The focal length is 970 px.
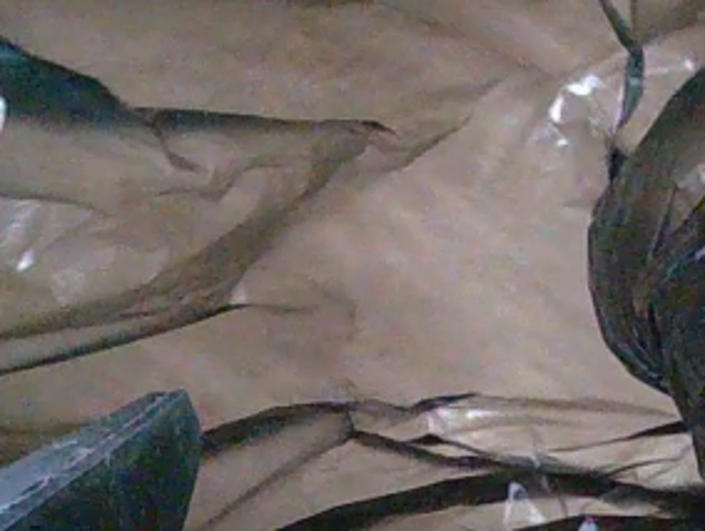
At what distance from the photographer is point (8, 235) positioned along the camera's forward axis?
0.142 meters

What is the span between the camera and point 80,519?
0.111m

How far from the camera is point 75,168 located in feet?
0.477

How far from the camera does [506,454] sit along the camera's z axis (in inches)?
8.56
